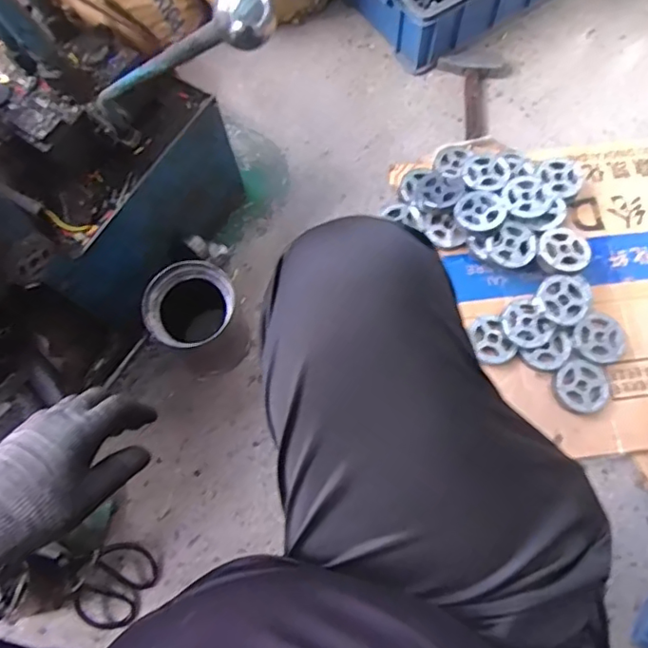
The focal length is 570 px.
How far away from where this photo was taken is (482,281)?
932 mm

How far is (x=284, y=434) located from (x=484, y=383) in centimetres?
15.0

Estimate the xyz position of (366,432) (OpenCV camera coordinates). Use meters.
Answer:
(0.028, 0.073, 0.385)

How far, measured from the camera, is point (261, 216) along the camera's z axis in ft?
3.237

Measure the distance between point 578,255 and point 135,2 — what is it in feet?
2.844

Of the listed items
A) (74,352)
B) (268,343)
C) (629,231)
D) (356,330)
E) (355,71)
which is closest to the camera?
(356,330)

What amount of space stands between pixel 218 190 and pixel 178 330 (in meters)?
0.225

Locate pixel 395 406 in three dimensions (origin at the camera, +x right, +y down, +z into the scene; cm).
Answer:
(4.8, 5.4, 38.0)

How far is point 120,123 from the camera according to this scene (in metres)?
0.640

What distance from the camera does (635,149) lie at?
993 mm

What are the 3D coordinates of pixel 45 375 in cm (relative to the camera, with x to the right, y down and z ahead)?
(-41.3, 7.6, 85.2)

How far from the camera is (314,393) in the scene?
0.395m

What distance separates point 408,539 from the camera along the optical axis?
0.390m

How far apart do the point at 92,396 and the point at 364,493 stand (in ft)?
0.778

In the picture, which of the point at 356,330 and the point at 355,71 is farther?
the point at 355,71

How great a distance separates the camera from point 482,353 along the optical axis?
87.8 cm

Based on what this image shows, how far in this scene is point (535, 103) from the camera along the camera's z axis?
104.8 centimetres

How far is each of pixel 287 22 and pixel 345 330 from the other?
0.977 m

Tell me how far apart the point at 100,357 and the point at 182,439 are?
175 millimetres

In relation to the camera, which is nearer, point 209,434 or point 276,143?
point 209,434

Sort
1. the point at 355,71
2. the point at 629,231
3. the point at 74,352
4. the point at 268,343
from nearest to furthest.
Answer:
the point at 268,343 → the point at 74,352 → the point at 629,231 → the point at 355,71

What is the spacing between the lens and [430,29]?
989 millimetres

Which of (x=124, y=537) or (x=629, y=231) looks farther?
(x=629, y=231)
